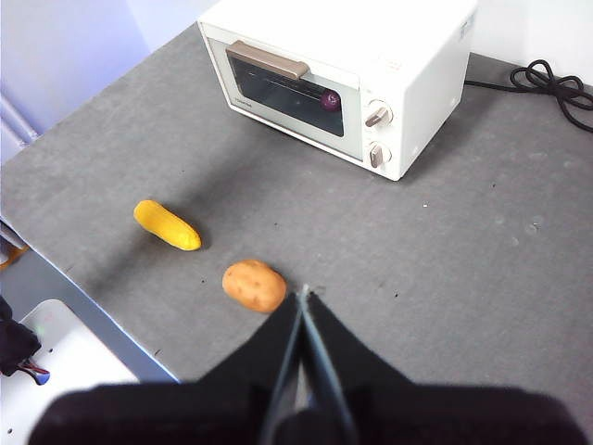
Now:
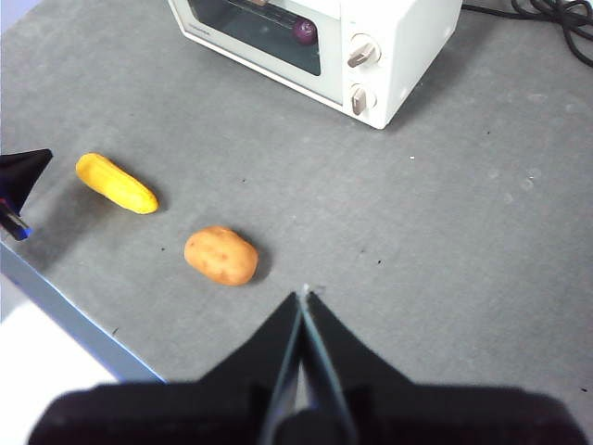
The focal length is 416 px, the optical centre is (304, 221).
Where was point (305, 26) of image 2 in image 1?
[331, 97]
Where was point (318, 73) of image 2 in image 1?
[341, 134]
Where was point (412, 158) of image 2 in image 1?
[425, 206]
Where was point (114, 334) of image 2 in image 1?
[155, 355]
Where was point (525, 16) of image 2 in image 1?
[523, 89]
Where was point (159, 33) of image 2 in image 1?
[209, 107]
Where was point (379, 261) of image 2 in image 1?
[396, 295]
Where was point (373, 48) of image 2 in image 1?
[386, 111]
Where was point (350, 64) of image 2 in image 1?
[367, 124]
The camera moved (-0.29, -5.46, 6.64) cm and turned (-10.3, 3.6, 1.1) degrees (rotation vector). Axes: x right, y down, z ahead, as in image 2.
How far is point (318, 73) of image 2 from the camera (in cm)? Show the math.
In image 1: (341, 134)
Lens distortion: small
With the camera's turn undone = (341, 134) rotated by (10.3, -3.6, -1.1) degrees = (314, 52)
Shift in y = 52 - 73 = -21 px
Pixels from centre = 52 - 221 = -169 px
Depth = (focal length · move down - pixels from centre · move ahead) / shift = (416 · (-5.46) - (-169) · 6.64) / (-21) = (-2271.36 - (-1122.16)) / (-21) = -1149.2 / (-21) = 54.7 cm
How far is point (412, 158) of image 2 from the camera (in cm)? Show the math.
In image 1: (425, 206)
Lens distortion: small
With the camera's turn undone = (425, 206) rotated by (10.3, -3.6, -1.1) degrees = (398, 129)
Shift in y = 129 - 158 = -29 px
Pixels from centre = 129 - 221 = -92 px
Depth = (focal length · move down - pixels from centre · move ahead) / shift = (416 · (-5.46) - (-92) · 6.64) / (-29) = (-2271.36 - (-610.88)) / (-29) = -1660.48 / (-29) = 57.3 cm
